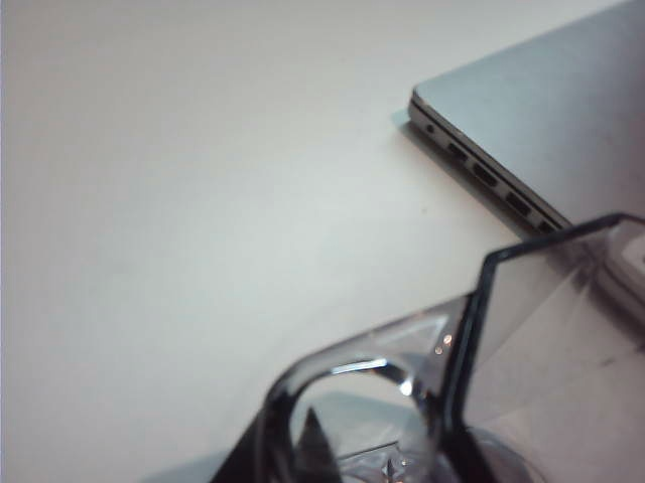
Estimate depth: the surface at (x=10, y=408). (in mm) No need to be exact. Just the number. Answer: 142
Estimate depth: the surface at (x=22, y=282). (in mm) No need to be exact. Just the number. Answer: 166
Estimate depth: the surface at (x=184, y=271). (in mm) No need to be exact. Just the number. Answer: 182
